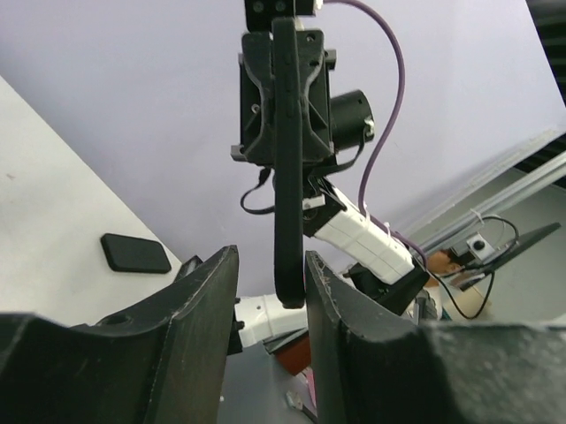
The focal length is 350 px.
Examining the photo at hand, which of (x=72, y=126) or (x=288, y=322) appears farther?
(x=72, y=126)

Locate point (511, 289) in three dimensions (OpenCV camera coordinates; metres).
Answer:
(1.858, 0.592, 2.772)

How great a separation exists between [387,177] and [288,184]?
0.729m

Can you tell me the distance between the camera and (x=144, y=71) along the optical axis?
686mm

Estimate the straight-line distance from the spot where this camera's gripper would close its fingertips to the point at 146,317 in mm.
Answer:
78

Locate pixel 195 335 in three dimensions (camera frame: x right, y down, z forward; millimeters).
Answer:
(-21, 29, 85)

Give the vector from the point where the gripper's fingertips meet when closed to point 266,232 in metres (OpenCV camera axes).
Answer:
(-0.030, 0.024, 0.693)

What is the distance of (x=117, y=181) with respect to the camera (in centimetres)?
76.2

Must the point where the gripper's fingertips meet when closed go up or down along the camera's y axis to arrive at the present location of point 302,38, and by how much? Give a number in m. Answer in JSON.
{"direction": "up", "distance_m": 0.152}

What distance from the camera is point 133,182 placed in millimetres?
766

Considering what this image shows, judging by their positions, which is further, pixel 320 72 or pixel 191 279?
pixel 320 72

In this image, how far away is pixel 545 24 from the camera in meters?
2.311

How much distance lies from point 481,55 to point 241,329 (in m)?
0.750

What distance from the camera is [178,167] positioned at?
2.499 ft

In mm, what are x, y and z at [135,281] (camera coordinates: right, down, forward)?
(-260, 117, 620)

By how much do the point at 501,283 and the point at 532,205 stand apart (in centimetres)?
99.4

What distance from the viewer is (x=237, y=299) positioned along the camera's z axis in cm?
55.3

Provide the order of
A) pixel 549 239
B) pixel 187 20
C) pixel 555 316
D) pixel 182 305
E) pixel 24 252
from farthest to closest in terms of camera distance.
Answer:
pixel 549 239 → pixel 555 316 → pixel 187 20 → pixel 24 252 → pixel 182 305

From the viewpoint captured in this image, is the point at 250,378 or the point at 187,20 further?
the point at 250,378

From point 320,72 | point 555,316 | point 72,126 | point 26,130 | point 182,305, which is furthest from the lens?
point 555,316

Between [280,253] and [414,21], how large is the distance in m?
0.750

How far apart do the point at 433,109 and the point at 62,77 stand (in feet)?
2.571

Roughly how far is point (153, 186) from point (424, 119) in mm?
630

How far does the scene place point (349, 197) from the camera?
33.16 inches

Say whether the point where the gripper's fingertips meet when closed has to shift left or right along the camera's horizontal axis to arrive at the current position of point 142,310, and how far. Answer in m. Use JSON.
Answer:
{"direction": "left", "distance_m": 0.028}

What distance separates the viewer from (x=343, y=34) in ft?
2.312

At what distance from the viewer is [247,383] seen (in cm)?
72.2
